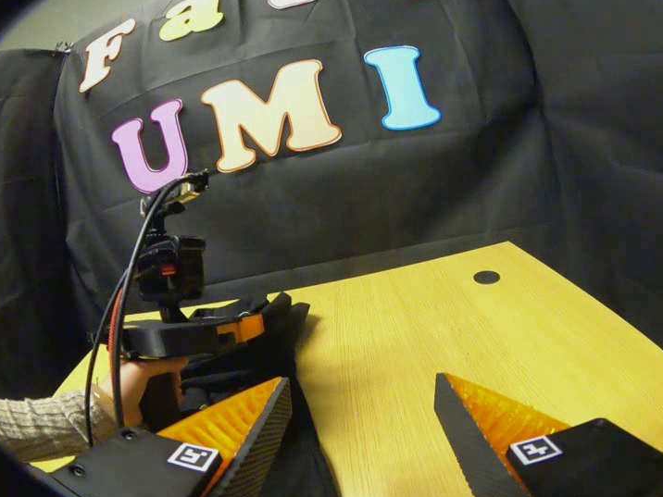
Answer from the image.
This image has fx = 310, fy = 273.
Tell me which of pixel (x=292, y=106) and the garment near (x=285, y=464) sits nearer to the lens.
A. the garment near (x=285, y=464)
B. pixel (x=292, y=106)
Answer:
A
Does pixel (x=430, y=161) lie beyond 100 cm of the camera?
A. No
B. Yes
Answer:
A
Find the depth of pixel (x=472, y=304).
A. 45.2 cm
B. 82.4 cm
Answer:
A
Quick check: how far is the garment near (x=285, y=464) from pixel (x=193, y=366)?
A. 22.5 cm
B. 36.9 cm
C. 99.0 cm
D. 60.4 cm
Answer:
A
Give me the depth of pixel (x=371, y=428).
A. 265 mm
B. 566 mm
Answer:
A
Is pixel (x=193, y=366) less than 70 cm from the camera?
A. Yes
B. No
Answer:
A
